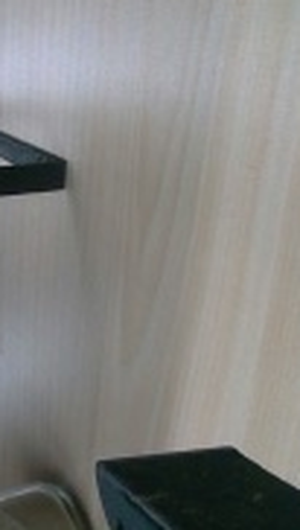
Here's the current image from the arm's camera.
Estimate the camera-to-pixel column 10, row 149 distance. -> approx. 14.7 in
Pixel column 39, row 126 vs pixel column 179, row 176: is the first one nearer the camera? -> no
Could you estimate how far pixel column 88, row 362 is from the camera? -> approx. 13.1 in
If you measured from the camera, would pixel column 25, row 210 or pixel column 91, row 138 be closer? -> pixel column 91, row 138
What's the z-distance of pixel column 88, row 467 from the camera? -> approx. 13.7 in
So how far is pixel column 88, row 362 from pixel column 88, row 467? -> approx. 2.4 in
